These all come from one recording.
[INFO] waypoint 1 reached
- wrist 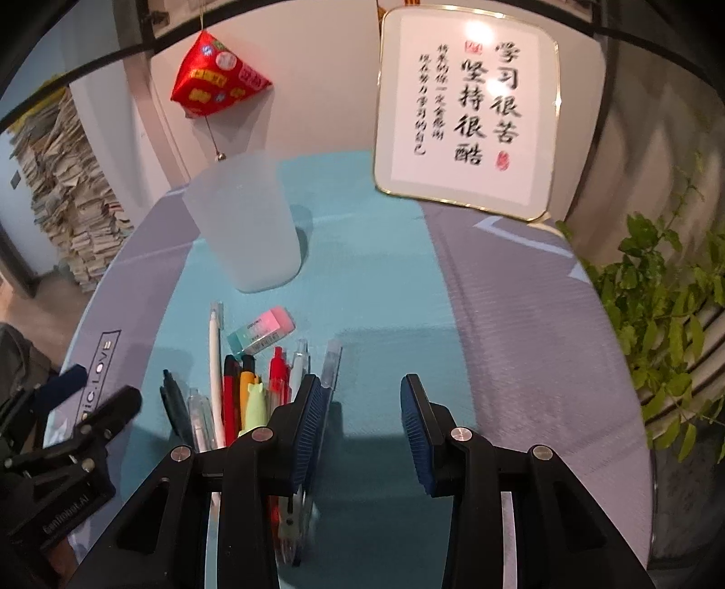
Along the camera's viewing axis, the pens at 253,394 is 0.153 m out.
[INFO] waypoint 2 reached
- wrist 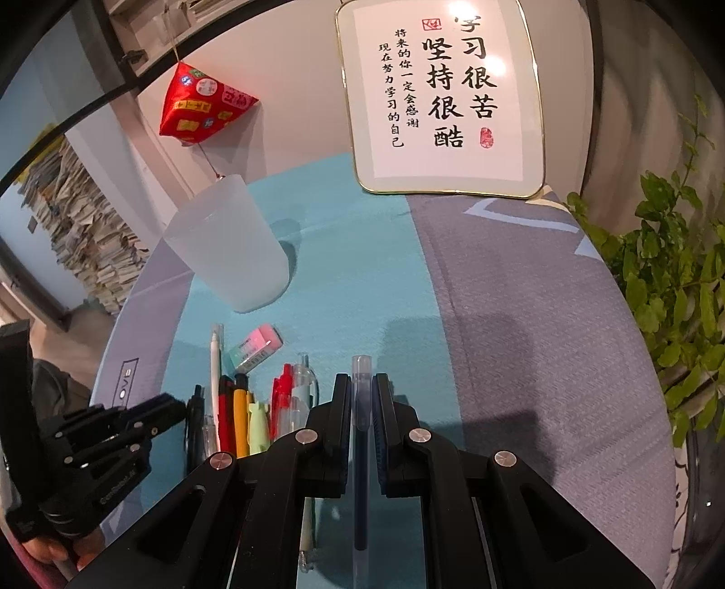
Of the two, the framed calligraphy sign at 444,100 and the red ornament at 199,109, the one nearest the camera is the framed calligraphy sign.
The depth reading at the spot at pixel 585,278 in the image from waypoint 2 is 0.159 m.
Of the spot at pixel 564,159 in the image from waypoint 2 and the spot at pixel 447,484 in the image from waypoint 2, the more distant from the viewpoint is the spot at pixel 564,159 in the image from waypoint 2.
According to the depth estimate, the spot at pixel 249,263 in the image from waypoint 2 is 0.194 m from the camera.
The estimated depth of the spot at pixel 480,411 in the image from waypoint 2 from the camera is 0.136 m.
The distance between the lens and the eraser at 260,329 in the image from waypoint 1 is 0.185 m.
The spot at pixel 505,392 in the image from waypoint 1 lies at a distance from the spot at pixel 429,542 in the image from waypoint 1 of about 0.101 m.
